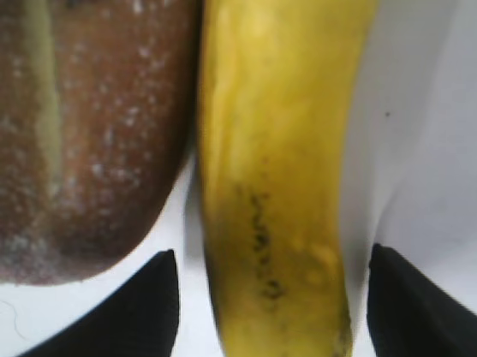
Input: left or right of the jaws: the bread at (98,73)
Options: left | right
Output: left
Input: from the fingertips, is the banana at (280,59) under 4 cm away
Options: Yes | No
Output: No
